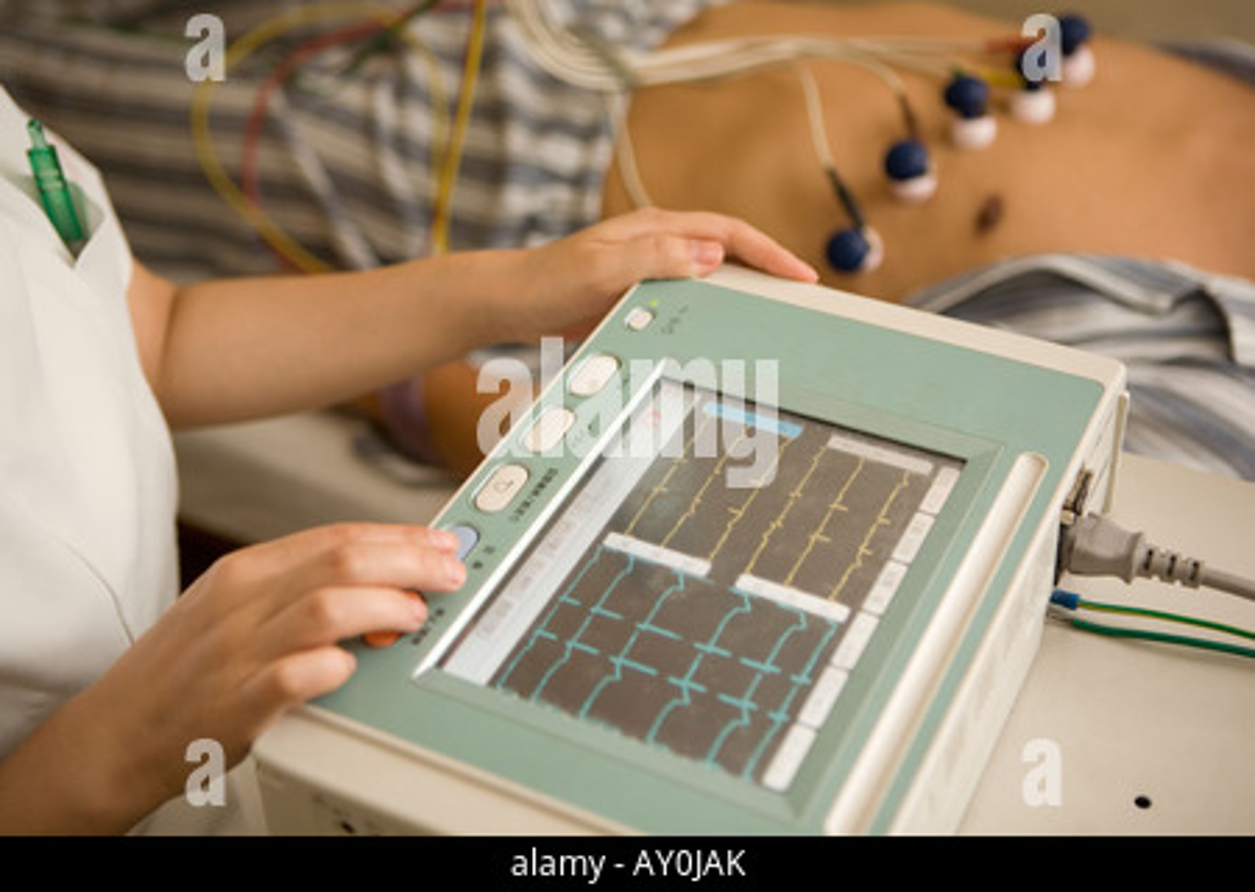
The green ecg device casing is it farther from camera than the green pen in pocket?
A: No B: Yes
A
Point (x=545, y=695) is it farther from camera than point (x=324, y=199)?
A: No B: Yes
A
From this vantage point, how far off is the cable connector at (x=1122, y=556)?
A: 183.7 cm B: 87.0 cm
B
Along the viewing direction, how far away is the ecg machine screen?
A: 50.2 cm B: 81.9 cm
B
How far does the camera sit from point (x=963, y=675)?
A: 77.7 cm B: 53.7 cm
A
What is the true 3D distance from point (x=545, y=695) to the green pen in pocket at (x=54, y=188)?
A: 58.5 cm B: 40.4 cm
B
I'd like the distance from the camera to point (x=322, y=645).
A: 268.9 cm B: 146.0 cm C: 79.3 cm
C
